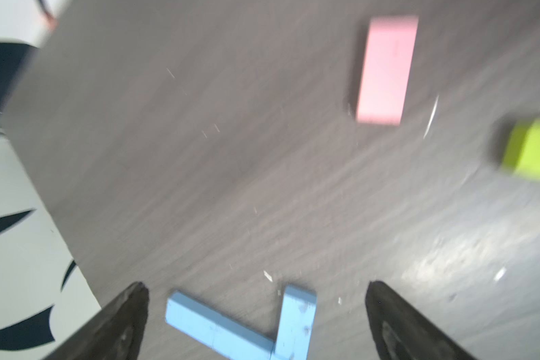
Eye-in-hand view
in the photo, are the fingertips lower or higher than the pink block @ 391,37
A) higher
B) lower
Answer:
B)
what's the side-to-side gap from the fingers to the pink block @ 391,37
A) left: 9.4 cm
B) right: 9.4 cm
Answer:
B)
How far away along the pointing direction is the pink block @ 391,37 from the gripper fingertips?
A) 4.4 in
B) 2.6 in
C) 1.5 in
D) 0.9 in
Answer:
A)
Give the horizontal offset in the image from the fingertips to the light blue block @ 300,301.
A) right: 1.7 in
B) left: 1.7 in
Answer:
A)
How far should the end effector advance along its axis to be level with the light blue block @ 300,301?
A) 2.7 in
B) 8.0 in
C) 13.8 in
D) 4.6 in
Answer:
A)
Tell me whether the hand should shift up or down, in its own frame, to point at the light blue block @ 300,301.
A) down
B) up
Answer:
A)
